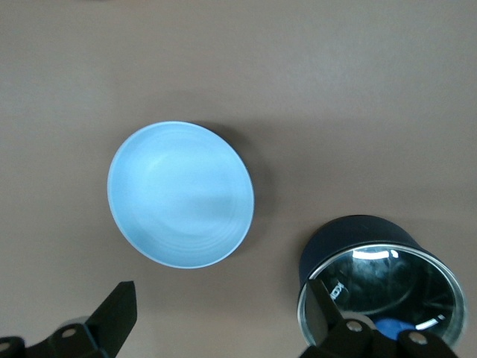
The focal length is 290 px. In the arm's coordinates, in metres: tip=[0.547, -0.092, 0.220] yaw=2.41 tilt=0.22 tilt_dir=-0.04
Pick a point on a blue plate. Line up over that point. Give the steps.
Blue plate: pixel (181, 190)
Going straight down, the gripper lands at: (260, 181)
Gap right in the picture ≈ -0.108 m
Gap up in the picture ≈ -0.015 m
Picture right, in the arm's axes = (cos(yaw), sin(yaw)) = (cos(2.41), sin(2.41)) = (-0.744, 0.668)
Picture up, in the arm's axes = (-sin(yaw), cos(yaw)) = (-0.668, -0.744)
Move = gap right × picture right + gap up × picture up = -0.108 × (-0.744, 0.668) + (-0.015) × (-0.668, -0.744) = (0.090, -0.061) m
Target = tip + move = (0.547, -0.092) + (0.090, -0.061) = (0.637, -0.153) m
Distance to move = √(0.090² + (-0.061)²) = 0.109 m
Lined up before the move (within 0.02 m)? 0.109 ≥ 0.02, so no
